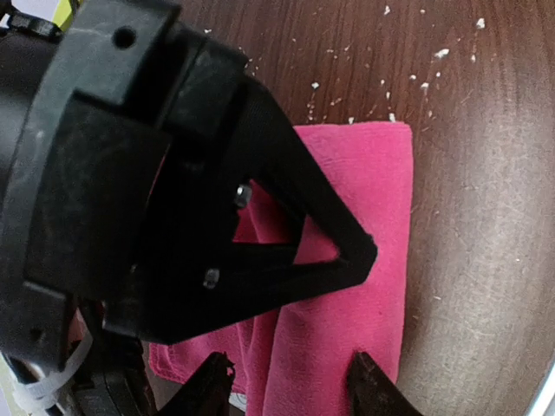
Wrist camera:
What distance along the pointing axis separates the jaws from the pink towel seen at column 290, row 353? 0.9 cm
